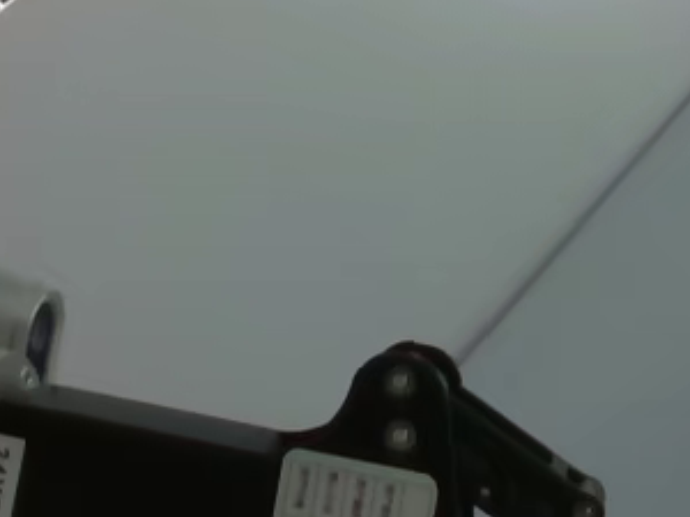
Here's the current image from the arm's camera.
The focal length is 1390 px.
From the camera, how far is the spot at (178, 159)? It's about 81.0 cm away.
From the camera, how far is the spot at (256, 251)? It's about 84.2 cm away.
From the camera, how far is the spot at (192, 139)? It's about 81.3 cm away.
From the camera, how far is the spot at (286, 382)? It's about 86.0 cm away.
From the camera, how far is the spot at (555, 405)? It's about 84.9 cm away.
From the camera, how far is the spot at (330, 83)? It's about 85.6 cm away.
